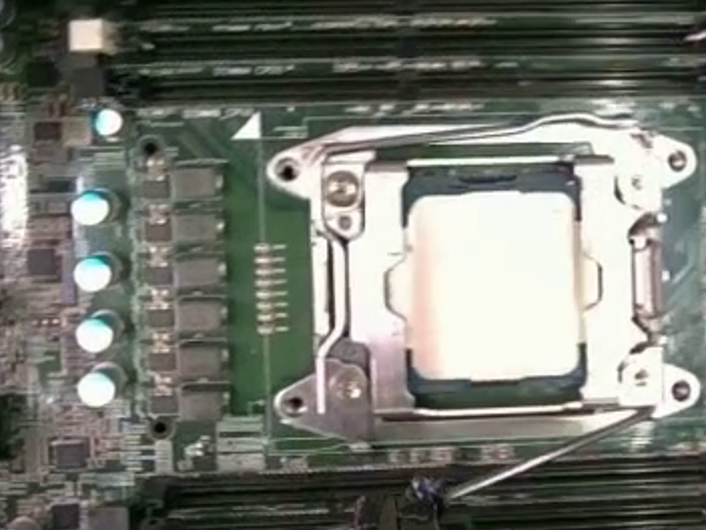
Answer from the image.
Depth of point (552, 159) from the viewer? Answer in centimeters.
~18.7 centimeters
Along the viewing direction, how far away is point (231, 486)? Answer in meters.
~0.191 meters
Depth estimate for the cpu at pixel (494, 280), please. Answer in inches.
~7.3 inches
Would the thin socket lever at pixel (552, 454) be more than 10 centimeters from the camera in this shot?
yes
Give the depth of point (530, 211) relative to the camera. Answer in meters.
~0.185 meters
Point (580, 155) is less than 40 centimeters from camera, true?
yes
